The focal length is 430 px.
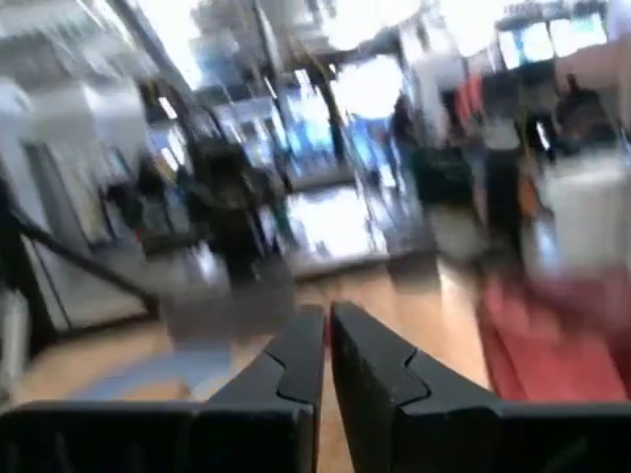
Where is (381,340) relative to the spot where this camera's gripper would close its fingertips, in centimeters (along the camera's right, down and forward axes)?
(0.8, 0.0, -2.9)

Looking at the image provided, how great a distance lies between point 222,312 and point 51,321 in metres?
0.368

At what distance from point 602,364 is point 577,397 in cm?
2.1

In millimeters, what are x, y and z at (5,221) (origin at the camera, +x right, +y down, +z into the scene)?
(-498, -24, 656)

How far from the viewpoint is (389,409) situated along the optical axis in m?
0.065

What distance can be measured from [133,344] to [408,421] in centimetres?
72.7

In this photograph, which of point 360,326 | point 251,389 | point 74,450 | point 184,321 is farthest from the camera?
point 184,321

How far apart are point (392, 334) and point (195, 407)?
5.6 centimetres

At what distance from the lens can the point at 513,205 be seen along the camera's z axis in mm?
1646

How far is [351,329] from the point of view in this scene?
0.287 feet

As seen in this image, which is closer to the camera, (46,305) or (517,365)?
(517,365)

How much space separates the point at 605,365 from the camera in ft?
0.715

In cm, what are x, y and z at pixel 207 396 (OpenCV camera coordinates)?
(-12.0, 17.7, 46.6)

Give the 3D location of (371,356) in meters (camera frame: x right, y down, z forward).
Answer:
(0.010, 0.021, 0.075)

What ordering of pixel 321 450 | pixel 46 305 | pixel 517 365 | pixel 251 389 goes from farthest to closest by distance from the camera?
pixel 46 305, pixel 321 450, pixel 517 365, pixel 251 389

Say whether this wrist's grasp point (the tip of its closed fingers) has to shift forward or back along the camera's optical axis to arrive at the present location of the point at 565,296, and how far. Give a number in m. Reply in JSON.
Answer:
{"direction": "forward", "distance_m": 0.157}

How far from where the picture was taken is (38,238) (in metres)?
0.672

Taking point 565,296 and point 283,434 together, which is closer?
point 283,434

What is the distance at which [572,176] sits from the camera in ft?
9.142

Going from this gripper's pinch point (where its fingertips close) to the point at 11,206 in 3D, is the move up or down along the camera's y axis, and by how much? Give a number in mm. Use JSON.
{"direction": "up", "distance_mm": 67}

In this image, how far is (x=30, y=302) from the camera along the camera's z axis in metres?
0.686

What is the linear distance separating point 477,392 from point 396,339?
0.070 feet

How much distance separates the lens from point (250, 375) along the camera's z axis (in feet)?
0.217

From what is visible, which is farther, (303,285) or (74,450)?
(303,285)

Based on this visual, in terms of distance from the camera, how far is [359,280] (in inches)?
32.01

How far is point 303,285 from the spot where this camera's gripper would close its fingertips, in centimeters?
72.4

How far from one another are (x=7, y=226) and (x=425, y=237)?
69.3cm
